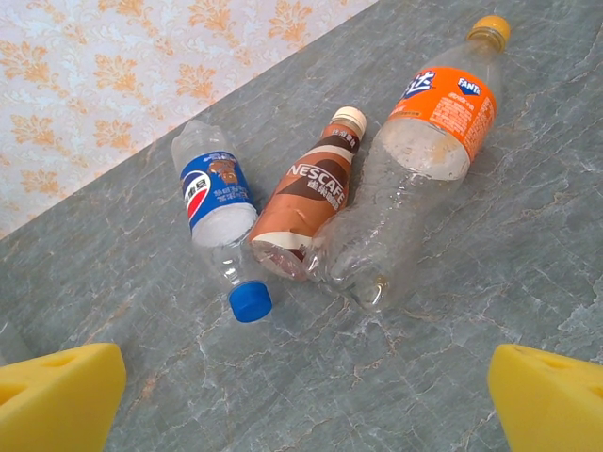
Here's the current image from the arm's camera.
To place a cup beside the brown bottle located at (311, 193) on the side away from the blue-labelled bottle located at (220, 211), should it go right or left of the brown bottle located at (311, 193) in the image? Right
If a cloth were dragged sideways across the view toward the right, which would be the final one it met, the blue-labelled bottle located at (220, 211) or the orange-label bottle located at (448, 98)? The orange-label bottle
